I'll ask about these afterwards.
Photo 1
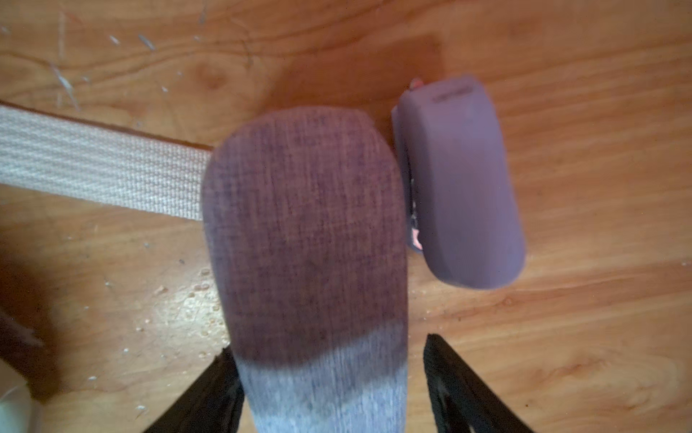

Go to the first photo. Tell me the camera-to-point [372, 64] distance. 8.5 cm.
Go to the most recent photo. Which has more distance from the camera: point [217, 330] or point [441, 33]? Point [217, 330].
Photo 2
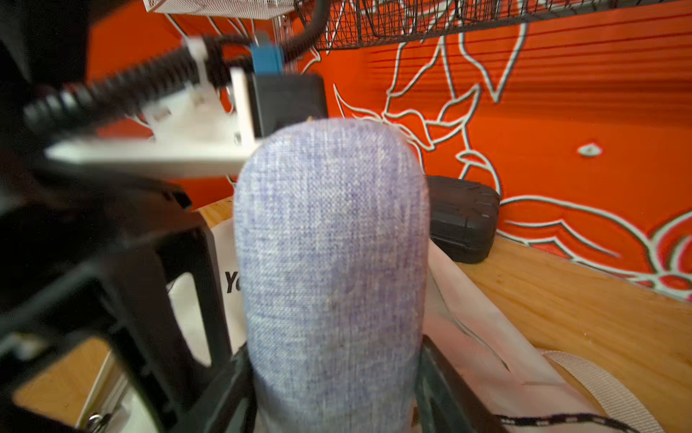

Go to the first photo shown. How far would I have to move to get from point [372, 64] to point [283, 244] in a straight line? 6.5 cm.
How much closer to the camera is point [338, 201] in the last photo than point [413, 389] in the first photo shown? 7.3 cm.
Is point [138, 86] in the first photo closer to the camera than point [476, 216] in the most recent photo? Yep.
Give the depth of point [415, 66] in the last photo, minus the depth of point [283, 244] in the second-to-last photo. 36.9 cm.
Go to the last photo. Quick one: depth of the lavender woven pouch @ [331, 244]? 6.7 cm.
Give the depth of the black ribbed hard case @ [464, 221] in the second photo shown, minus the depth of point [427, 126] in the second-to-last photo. 25.0 cm.
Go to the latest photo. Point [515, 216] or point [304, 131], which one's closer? Point [304, 131].
